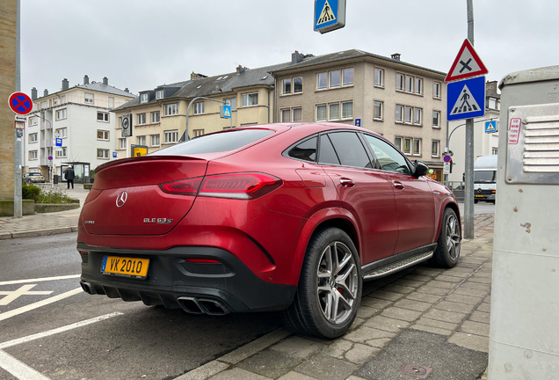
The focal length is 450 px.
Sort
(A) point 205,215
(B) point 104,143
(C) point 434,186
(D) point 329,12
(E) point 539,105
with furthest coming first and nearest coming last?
(B) point 104,143, (D) point 329,12, (C) point 434,186, (A) point 205,215, (E) point 539,105

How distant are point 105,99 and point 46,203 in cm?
6642

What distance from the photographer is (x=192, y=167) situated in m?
2.81

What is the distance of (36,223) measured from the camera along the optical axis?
36.8 feet

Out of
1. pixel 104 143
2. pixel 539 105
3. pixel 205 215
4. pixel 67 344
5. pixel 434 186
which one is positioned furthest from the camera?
pixel 104 143

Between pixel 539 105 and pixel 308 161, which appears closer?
pixel 539 105

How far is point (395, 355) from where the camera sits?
2.87 m

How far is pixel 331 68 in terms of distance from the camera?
39.1m

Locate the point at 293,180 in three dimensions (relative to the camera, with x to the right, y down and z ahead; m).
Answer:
(0.09, -0.06, 2.99)

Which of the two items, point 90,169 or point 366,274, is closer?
point 366,274

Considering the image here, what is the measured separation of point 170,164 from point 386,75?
1502 inches

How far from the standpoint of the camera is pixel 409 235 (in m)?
4.50

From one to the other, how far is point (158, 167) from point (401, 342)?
202 centimetres

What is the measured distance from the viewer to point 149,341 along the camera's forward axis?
126 inches

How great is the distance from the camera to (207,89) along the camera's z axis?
50875 millimetres

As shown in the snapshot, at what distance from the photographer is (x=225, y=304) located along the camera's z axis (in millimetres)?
2611

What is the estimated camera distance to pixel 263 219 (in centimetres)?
272

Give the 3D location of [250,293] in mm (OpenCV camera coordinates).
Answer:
(-171, 618, 2686)

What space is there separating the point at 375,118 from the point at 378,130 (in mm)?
1090

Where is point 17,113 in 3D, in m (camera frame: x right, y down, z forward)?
(-7.05, -2.04, 12.06)

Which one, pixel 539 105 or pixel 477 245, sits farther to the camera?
pixel 477 245

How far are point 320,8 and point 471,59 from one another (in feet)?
13.0

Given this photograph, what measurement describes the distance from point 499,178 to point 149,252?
1.99m
